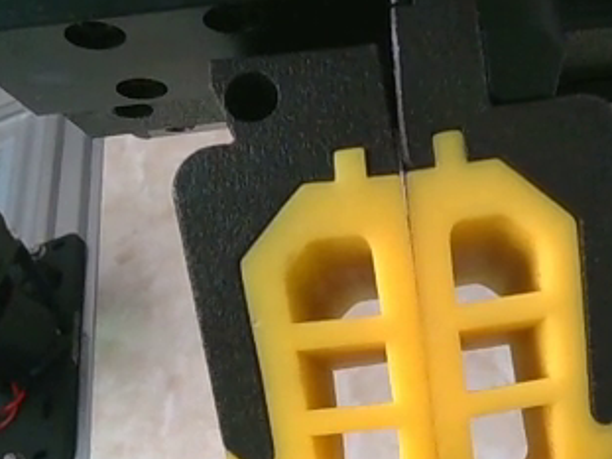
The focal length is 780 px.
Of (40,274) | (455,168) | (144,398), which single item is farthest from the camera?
(40,274)

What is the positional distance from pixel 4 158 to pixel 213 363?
71.8 cm

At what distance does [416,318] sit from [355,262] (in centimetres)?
1.2

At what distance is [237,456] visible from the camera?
98 mm

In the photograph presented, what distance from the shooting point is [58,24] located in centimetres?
9.6

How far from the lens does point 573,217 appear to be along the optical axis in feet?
0.296

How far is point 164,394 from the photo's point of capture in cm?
52.7

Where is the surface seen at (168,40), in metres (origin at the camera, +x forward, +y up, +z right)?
(0.100, 0.023, -0.017)

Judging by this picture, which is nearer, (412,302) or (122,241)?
(412,302)

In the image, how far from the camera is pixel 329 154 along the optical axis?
9.2 cm

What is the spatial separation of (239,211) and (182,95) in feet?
0.094

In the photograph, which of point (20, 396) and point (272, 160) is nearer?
point (272, 160)

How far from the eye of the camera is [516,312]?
0.301ft

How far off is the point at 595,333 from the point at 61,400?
50.6 centimetres

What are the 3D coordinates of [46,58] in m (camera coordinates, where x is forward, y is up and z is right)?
(0.103, 0.021, -0.032)

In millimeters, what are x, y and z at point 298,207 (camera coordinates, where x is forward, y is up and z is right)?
(93, 2, -1)

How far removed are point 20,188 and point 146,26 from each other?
66.7 centimetres

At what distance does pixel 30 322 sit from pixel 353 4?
1.633ft

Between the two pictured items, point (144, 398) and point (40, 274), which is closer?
point (144, 398)

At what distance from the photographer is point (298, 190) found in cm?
9.3

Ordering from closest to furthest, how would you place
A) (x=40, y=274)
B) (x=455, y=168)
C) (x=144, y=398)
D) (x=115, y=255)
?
1. (x=455, y=168)
2. (x=144, y=398)
3. (x=40, y=274)
4. (x=115, y=255)

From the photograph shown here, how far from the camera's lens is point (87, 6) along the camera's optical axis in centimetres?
9.5

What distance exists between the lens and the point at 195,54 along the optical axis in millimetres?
104
